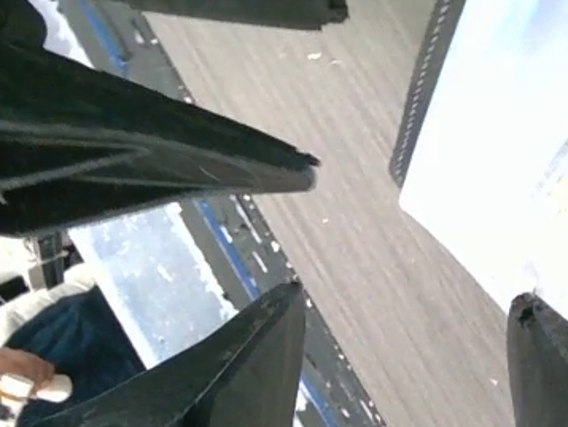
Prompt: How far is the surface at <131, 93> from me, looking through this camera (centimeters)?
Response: 14 cm

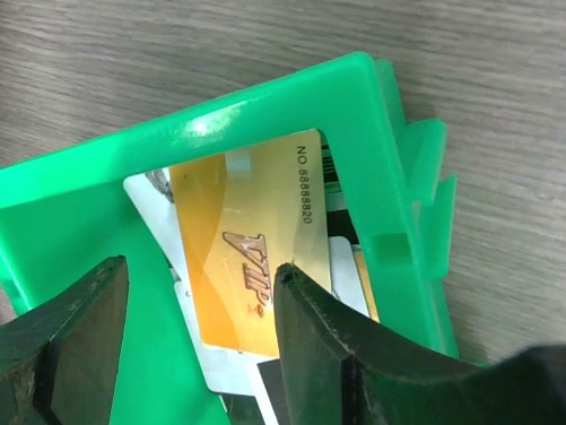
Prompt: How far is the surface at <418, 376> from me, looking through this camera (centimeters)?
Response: 7 cm

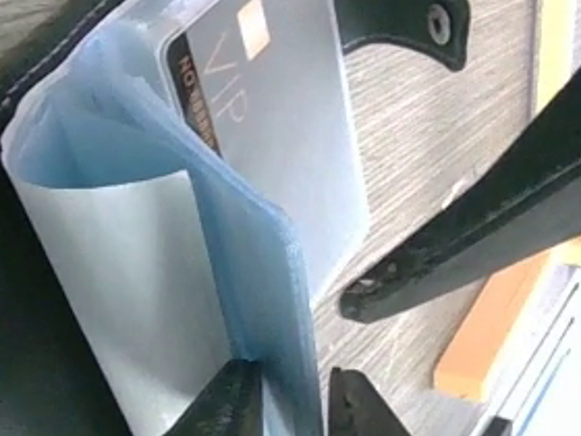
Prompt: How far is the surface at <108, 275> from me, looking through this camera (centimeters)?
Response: 13 cm

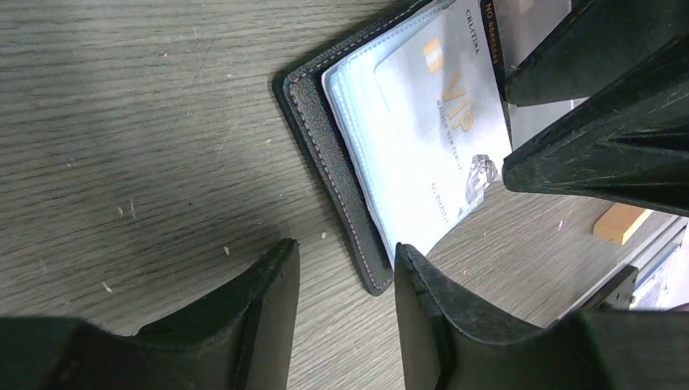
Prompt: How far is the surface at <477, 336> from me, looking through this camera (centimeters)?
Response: 7 cm

